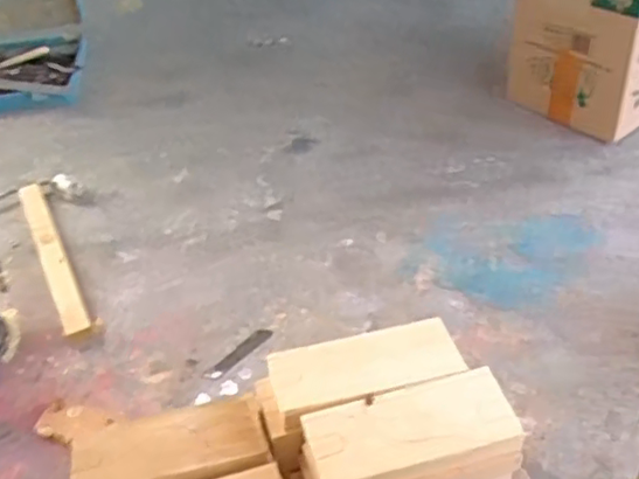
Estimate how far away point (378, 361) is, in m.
0.681
